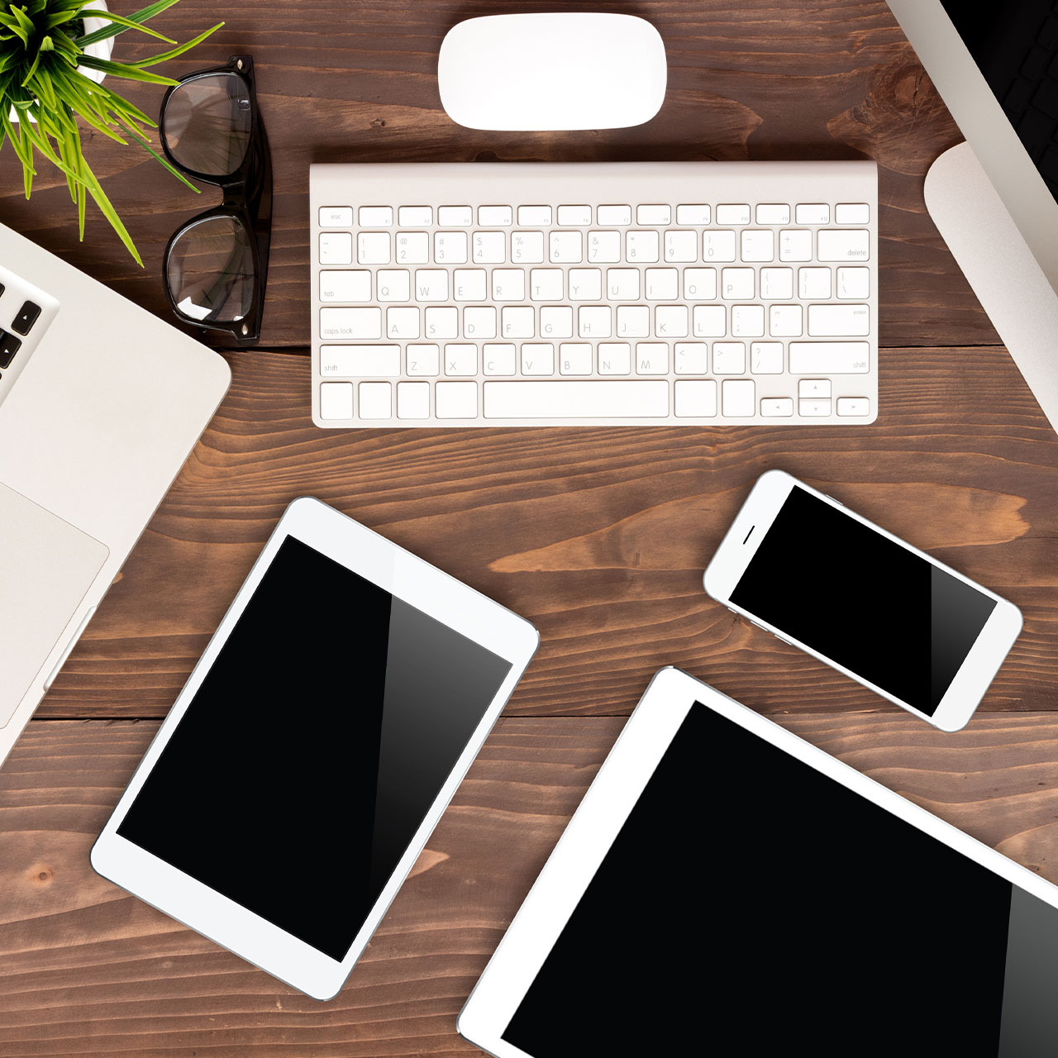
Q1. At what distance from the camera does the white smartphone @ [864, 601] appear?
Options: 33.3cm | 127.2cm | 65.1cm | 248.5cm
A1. 65.1cm

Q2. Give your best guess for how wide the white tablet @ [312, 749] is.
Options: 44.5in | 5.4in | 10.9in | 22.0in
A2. 5.4in

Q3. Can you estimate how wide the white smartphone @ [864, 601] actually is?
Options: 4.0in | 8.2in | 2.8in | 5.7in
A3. 2.8in

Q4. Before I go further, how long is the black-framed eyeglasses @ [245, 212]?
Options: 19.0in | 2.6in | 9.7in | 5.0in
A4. 5.0in

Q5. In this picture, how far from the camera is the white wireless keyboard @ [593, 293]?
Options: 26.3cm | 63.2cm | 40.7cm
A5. 63.2cm

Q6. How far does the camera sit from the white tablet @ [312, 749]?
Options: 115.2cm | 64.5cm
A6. 64.5cm

